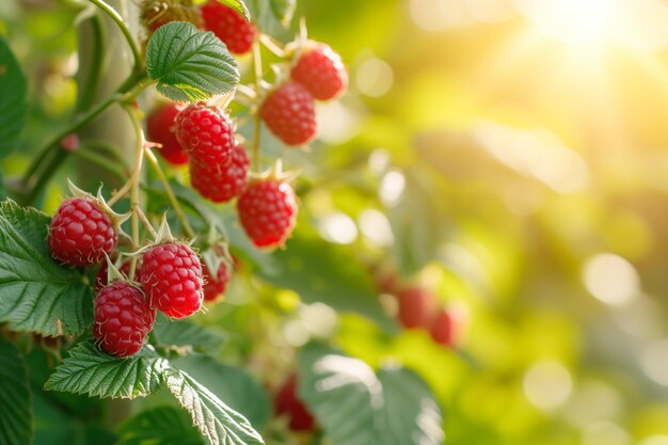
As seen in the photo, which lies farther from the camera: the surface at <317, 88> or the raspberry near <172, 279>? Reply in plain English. The surface at <317, 88>, I'd say.
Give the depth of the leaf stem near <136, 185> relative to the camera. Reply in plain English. I'd estimate 36.1 centimeters.
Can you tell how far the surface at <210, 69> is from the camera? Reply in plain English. Roughly 35.0 centimeters from the viewpoint.
